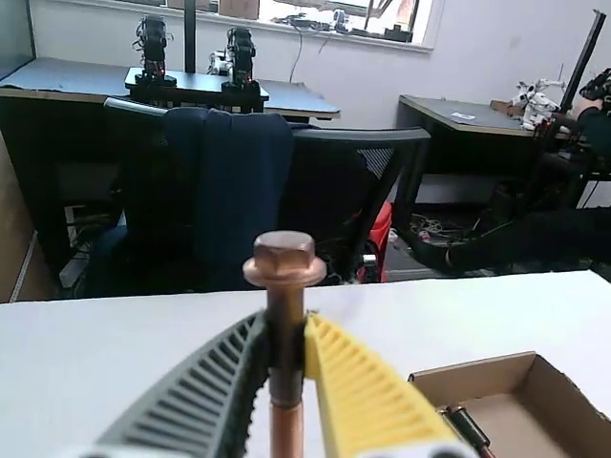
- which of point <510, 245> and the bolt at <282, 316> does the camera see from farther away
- point <510, 245>
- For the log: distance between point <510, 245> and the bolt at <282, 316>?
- about 1.82 m
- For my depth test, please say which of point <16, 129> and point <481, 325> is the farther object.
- point <16, 129>
